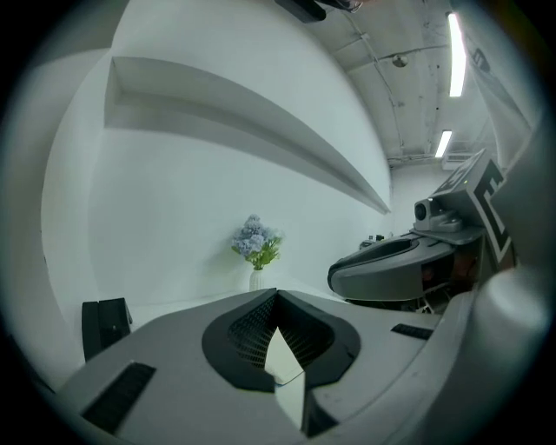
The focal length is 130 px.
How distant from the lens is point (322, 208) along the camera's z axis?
855 millimetres

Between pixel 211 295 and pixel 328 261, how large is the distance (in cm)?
84.9

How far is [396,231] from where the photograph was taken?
3.427 m

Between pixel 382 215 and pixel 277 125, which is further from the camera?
pixel 382 215

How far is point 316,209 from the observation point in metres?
0.807

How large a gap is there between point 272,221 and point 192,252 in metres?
0.343

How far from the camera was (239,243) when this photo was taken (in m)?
0.351

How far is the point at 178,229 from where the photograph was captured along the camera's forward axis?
0.351 m

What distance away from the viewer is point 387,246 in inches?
4.77

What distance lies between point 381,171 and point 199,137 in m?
2.706

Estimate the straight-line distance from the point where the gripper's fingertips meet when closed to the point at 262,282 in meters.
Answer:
0.354

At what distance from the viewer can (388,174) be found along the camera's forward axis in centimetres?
295.9

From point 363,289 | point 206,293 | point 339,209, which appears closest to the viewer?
point 363,289

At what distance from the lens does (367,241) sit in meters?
1.578

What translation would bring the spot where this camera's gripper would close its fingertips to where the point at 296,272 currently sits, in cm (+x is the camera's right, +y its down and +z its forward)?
(9.8, 23.5, 61.2)

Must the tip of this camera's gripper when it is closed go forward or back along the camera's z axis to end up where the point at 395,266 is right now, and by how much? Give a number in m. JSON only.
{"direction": "back", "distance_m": 0.039}

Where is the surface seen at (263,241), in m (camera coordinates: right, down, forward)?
(-0.040, 0.052, 0.354)

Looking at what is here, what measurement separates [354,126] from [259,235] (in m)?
1.283

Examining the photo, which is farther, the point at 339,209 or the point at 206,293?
the point at 339,209

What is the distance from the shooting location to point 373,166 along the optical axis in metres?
1.391

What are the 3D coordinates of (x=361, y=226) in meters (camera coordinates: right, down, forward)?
(1.071, 0.053, 1.519)

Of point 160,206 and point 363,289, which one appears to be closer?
point 363,289

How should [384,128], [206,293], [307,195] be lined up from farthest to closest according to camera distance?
[384,128] → [307,195] → [206,293]

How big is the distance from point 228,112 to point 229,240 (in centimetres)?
49.3

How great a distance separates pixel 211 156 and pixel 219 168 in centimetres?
5.1

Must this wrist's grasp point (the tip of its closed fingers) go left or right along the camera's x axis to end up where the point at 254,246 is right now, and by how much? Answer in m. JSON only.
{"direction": "left", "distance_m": 0.069}

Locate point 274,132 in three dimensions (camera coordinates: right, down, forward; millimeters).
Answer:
(-19, -418, 542)
